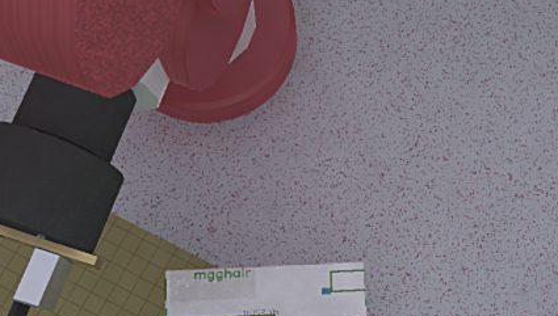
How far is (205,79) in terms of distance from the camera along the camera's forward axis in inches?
20.06

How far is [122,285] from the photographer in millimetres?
586

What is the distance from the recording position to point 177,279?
507 millimetres

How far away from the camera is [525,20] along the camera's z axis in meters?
0.63

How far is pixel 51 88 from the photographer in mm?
459

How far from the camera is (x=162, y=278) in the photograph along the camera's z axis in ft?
1.92

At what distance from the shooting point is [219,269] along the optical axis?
1.663 ft

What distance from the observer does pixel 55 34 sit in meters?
0.31
